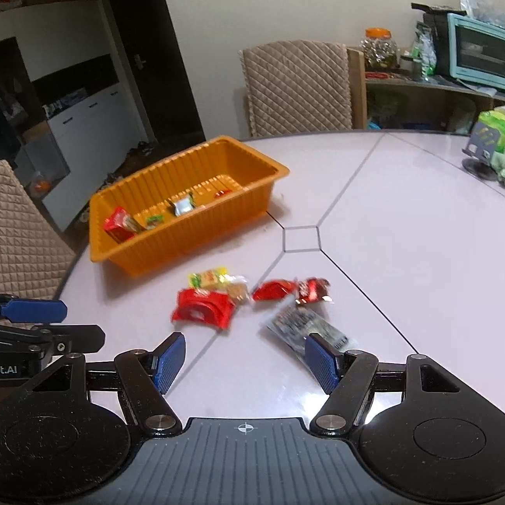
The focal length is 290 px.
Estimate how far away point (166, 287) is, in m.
0.355
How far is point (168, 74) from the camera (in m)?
2.458
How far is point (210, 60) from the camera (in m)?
1.142
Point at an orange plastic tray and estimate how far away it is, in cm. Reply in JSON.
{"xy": [210, 167], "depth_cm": 50.8}
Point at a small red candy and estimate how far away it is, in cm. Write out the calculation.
Position in the image: (272, 290)
Endpoints: (254, 291), (295, 288)
Span in the image = √((295 - 254)² + (291 - 288)²) = 41 px
Physical span ≈ 4.2 cm
Depth = focal length · physical span / span in the image = 290 · 4.2 / 41 = 29.7 cm
